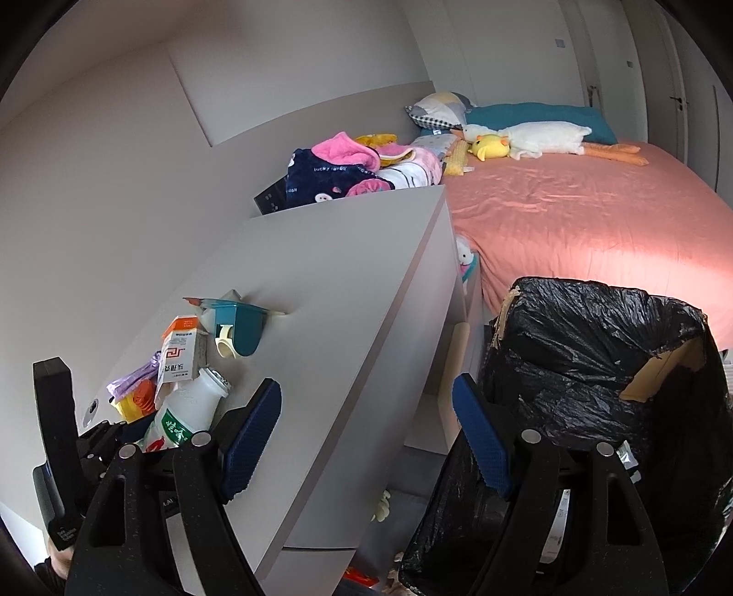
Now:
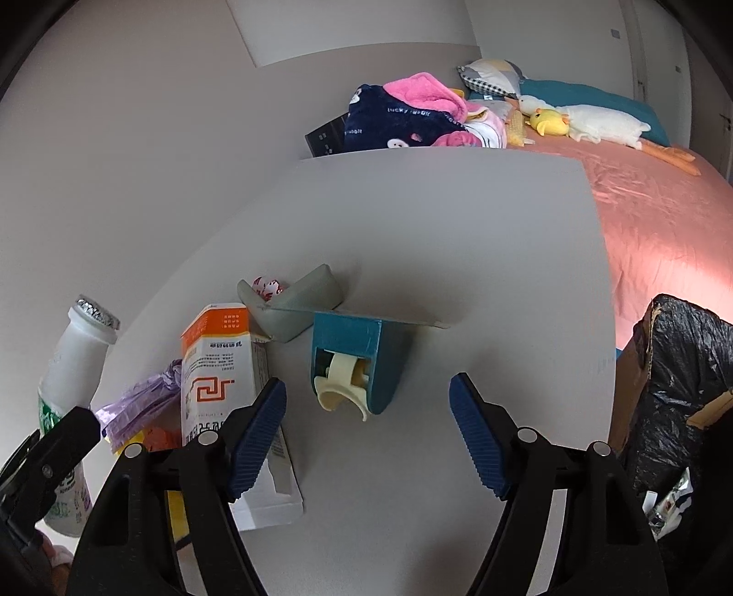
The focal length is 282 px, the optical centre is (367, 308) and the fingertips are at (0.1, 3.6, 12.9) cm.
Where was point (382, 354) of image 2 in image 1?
[236, 322]
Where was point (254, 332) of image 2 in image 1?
[199, 328]
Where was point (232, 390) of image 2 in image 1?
[183, 353]
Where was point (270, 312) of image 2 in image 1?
[204, 315]
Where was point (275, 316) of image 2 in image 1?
[207, 318]
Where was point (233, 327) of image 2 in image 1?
[189, 326]
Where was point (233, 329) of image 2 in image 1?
[188, 327]
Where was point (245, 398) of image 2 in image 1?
[189, 356]
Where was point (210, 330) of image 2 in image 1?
[176, 328]
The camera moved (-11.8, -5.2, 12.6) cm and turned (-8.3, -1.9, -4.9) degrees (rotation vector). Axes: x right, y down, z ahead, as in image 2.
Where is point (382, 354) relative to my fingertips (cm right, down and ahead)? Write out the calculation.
Same point in image 1: (236, 322)
Lens distortion: too large to triangulate
Depth by eye ≈ 12.1 cm
Right of the camera = (x − centre x) × depth ÷ focal length = (382 − 367) × 12.1 ÷ 282 = 0.6 cm
Down from the camera = (y − centre y) × depth ÷ focal length = (354 − 308) × 12.1 ÷ 282 = 2.0 cm
Offset = (right, down, depth) − fingertips = (0.6, 2.0, 12.1) − (0.1, 3.6, 12.9) = (0.5, -1.6, -0.8) cm
Between the fingers? no
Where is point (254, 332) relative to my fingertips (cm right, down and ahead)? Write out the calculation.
Same point in image 1: (199, 328)
Lens distortion: large, but it has little effect on this depth
With the camera's turn undone = (199, 328) rotated by (8.3, 1.9, 4.9) degrees = (211, 273)
Disparity in y = 273 − 332 = -59 px
Pixels from centre = 273 − 308 = -35 px
Depth = (focal length × move down − pixels from centre × move ahead) ÷ disparity = (282 × (-5.2) − (-35) × 12.6) ÷ (-59) = (-1466.4 − (-441)) ÷ (-59) = -1025.4 ÷ (-59) = 17.4 cm
Right of the camera ≈ -7.4 cm
Down from the camera ≈ 1.6 cm
Offset = (right, down, depth) − fingertips = (-7.4, 1.6, 17.4) − (0.1, 3.6, 12.9) = (-7.5, -2.0, 4.5) cm
Between the fingers? no
